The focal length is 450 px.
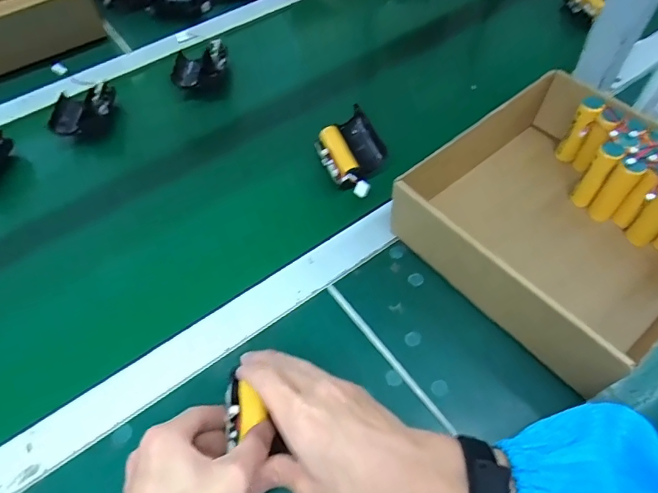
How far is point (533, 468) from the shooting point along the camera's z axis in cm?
26.4

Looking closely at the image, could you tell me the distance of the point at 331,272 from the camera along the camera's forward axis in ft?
1.440

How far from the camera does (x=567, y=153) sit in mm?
487

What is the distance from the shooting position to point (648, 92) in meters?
0.472

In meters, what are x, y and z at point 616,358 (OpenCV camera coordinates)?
(0.194, 0.075, 0.305)

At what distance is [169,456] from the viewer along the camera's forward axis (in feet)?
0.884

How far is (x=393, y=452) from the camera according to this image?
0.265m

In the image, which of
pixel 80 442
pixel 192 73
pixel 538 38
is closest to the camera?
pixel 80 442

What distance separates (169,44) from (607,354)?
616 mm

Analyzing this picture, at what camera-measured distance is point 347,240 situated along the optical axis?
45.1cm

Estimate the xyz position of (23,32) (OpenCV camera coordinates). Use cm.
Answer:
(-43.3, -30.4, 64.0)

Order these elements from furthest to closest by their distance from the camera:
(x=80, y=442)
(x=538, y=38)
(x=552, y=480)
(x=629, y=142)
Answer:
(x=538, y=38) → (x=629, y=142) → (x=80, y=442) → (x=552, y=480)

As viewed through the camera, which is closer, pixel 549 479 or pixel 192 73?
pixel 549 479

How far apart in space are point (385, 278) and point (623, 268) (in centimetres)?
23.4

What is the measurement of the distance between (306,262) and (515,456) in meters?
0.240

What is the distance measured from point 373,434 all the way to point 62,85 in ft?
1.891

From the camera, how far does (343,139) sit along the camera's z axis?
1.659ft

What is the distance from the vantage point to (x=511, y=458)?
0.274 m

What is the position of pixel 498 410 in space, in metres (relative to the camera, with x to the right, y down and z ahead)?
(0.135, 0.130, 0.358)

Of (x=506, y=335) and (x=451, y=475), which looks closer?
(x=451, y=475)

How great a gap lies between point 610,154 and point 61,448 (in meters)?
0.533

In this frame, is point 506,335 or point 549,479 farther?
point 506,335

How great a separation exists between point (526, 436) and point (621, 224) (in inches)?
10.46
